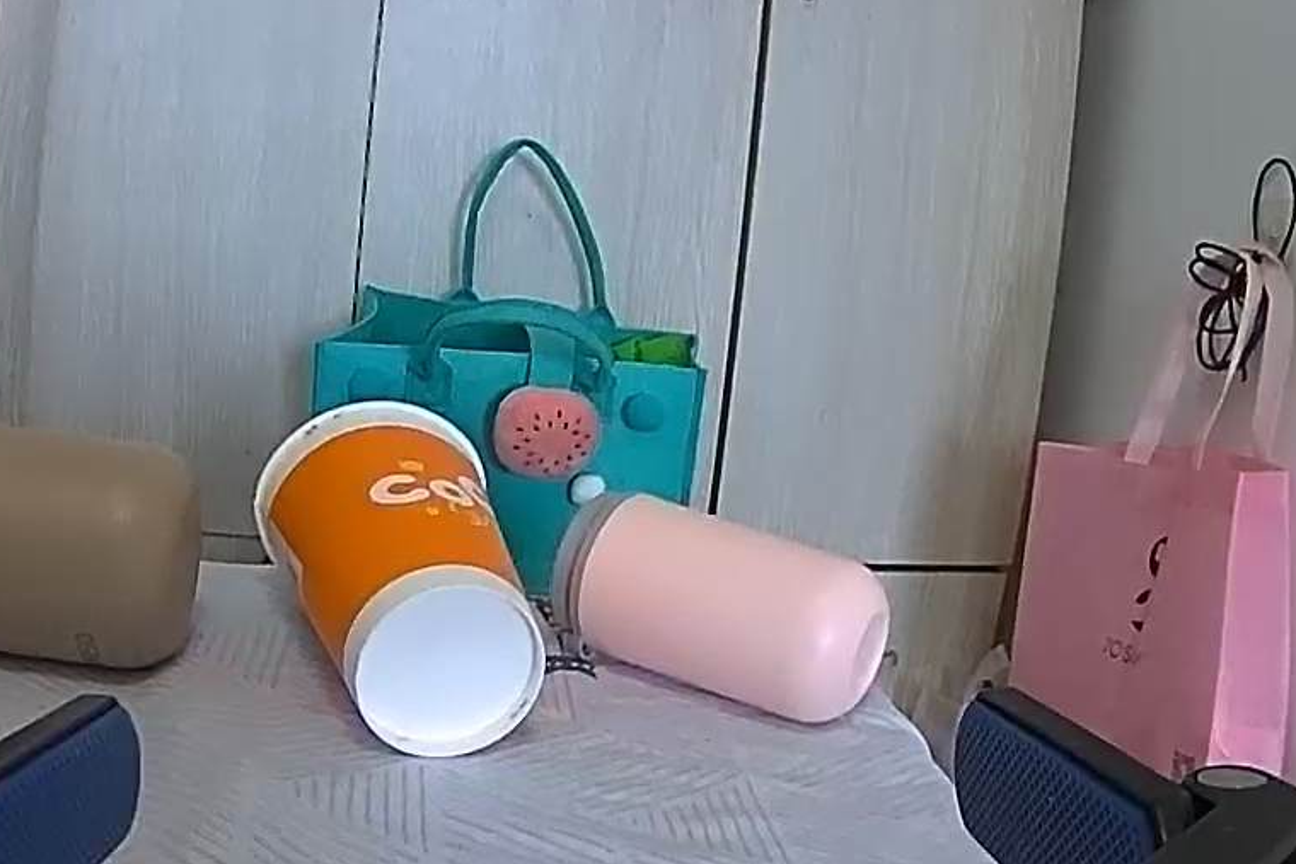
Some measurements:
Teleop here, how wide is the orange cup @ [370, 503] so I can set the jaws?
About 6.7 centimeters
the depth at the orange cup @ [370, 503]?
About 41.4 centimeters
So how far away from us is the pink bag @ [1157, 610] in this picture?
About 88.9 centimeters
